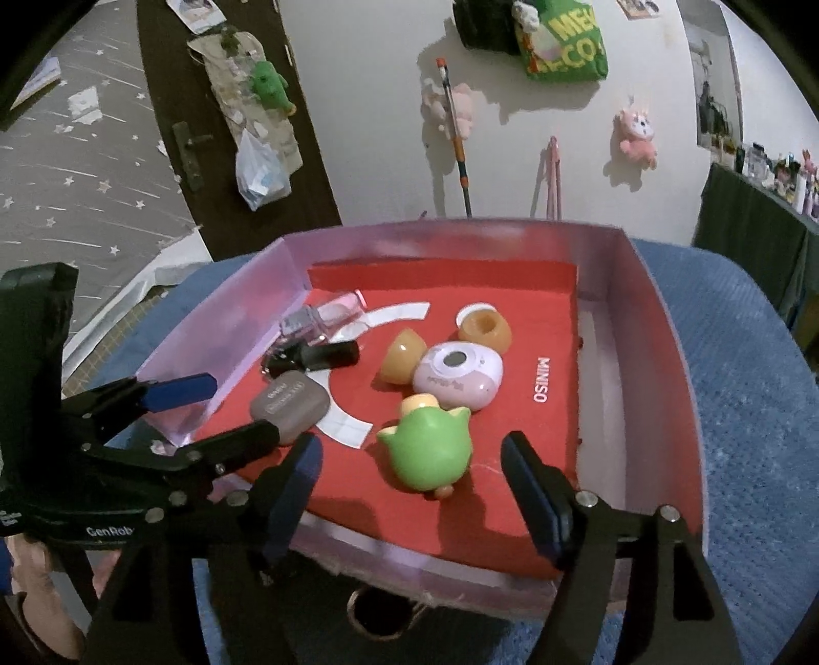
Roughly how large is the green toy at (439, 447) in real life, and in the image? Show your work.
Physical size ≈ 3.9 cm
Edges: (394, 471), (469, 432)
Apparent size = √((469 - 394)² + (471 - 432)²) = 85 px
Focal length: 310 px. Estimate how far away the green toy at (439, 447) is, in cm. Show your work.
Depth = focal length · physical size / apparent size = 310 · 3.9 / 85 = 14.2 cm
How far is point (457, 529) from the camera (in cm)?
13.1
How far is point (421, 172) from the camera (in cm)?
124.7
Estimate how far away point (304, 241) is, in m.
0.29
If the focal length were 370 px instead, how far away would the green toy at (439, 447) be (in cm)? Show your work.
Depth = focal length · physical size / apparent size = 370 · 3.9 / 85 = 17.0 cm
